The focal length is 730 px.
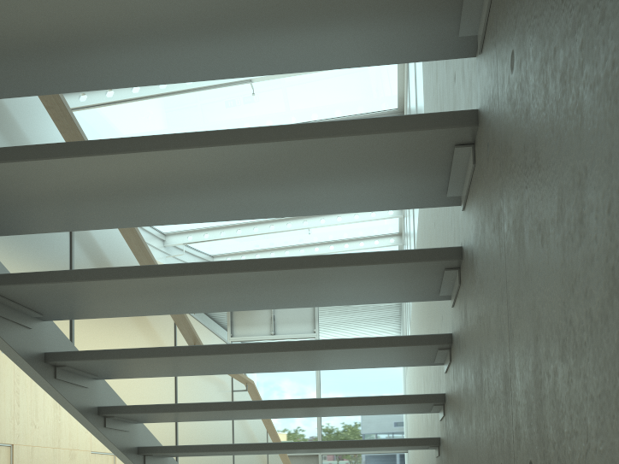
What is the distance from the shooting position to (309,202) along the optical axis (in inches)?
84.4

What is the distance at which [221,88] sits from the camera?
902 cm

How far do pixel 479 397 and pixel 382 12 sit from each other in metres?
0.87

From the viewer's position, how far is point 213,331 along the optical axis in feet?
17.6

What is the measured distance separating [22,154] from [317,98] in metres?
7.77

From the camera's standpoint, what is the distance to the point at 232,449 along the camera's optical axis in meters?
3.47

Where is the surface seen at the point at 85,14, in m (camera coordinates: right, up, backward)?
(-0.44, 0.41, -1.62)

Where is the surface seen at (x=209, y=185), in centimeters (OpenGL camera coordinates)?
(-26, 11, -201)

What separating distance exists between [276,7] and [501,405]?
2.97ft

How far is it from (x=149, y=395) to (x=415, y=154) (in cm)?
251

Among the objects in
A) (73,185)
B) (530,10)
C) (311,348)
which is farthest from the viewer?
(311,348)

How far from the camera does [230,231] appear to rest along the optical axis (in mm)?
13481

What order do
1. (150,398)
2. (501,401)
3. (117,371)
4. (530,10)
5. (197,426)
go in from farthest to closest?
(197,426) > (150,398) > (117,371) > (501,401) > (530,10)

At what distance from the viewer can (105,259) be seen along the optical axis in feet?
11.5

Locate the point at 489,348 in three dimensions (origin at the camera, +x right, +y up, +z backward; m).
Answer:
(0.39, -0.24, -1.55)

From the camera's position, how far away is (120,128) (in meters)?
9.67

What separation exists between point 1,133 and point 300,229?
1066 centimetres

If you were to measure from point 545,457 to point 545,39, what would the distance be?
1.77ft

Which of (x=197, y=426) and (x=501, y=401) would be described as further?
(x=197, y=426)

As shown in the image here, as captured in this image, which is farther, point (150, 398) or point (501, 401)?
point (150, 398)

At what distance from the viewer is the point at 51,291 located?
2371mm

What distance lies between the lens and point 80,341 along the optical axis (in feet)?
10.2

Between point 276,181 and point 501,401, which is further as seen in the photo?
point 276,181
